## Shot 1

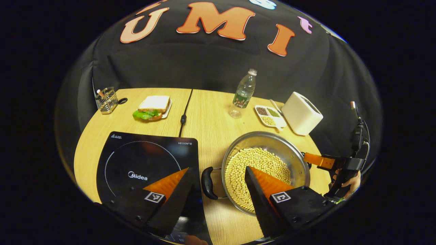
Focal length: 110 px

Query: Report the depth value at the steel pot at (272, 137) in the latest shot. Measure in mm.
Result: 266 mm.
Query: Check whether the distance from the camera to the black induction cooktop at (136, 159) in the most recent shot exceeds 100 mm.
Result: Yes.
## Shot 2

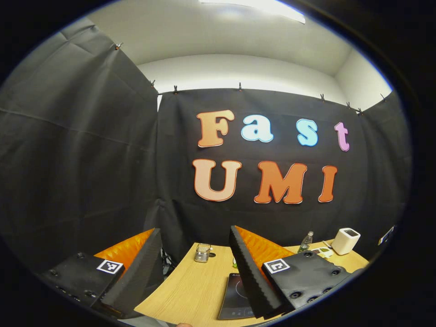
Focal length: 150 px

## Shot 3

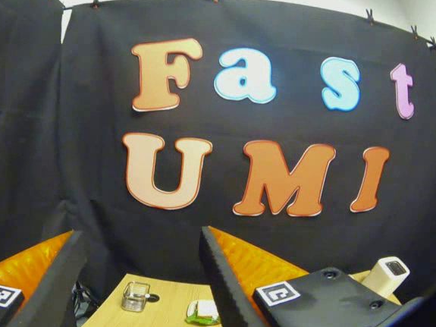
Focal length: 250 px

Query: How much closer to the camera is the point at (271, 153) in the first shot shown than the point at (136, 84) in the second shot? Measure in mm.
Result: 371 mm.
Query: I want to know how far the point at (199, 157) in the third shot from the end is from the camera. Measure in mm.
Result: 260 mm.
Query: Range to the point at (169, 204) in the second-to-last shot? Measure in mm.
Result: 957 mm.
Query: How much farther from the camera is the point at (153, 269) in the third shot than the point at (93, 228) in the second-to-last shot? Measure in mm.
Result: 568 mm.
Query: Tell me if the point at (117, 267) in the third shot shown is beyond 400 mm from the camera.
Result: Yes.
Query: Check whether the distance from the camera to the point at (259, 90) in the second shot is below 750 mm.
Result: No.
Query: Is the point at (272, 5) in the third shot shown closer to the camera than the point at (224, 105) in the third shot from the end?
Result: No.
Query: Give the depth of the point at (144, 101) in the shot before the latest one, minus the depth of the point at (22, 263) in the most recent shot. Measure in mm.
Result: 691 mm.
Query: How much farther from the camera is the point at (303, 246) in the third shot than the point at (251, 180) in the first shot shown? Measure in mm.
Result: 766 mm.
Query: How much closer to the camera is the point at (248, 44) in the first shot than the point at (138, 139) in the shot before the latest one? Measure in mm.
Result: 326 mm.
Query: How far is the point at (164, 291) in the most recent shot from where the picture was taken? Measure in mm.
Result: 787 mm.
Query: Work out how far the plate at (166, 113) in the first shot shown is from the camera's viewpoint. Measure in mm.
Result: 347 mm.
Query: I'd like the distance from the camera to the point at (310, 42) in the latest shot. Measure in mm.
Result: 801 mm.
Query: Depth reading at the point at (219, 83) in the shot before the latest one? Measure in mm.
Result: 1085 mm.
